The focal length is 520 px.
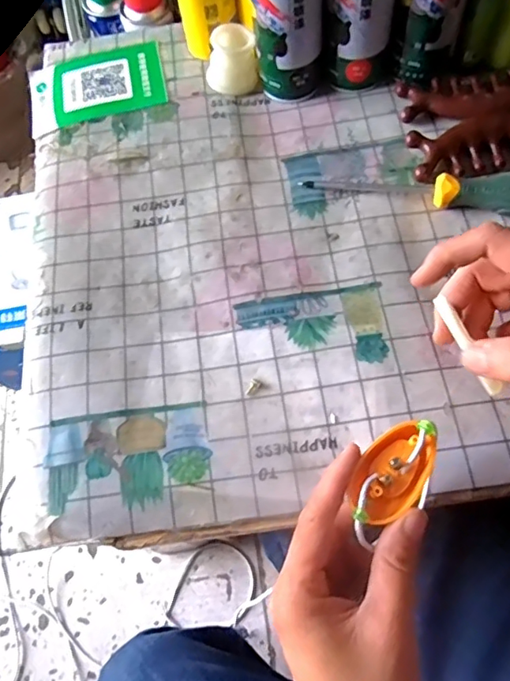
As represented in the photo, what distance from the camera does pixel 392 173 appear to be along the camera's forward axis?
396 mm

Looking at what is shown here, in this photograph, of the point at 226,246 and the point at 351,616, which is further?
the point at 226,246

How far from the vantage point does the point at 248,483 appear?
1.015 ft

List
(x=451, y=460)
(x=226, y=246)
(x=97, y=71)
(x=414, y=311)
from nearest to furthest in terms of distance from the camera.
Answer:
(x=451, y=460) → (x=414, y=311) → (x=226, y=246) → (x=97, y=71)

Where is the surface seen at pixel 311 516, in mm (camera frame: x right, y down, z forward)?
(27, 85, 253)

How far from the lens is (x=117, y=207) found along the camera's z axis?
1.314ft

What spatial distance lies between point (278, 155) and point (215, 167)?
52 mm

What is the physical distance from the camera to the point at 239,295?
0.360m

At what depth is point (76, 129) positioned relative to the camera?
43.5 cm

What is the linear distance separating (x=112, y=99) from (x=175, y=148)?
85mm

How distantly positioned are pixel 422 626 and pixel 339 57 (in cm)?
44.9

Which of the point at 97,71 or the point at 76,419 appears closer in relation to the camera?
the point at 76,419

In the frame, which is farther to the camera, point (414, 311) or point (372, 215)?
point (372, 215)

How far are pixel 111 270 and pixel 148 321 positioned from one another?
52mm

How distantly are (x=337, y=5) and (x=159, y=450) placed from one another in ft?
1.083

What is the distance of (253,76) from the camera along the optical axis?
432mm

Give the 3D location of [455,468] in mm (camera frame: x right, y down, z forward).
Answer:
(117, 74, 305)

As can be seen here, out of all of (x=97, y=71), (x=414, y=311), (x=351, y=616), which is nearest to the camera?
(x=351, y=616)

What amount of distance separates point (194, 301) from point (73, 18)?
36.4cm

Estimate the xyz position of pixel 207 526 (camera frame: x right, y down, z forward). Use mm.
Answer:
(-28, 108, 303)

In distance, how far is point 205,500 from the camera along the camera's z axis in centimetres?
30.8

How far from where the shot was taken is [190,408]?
333mm

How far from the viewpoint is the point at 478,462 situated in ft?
1.000
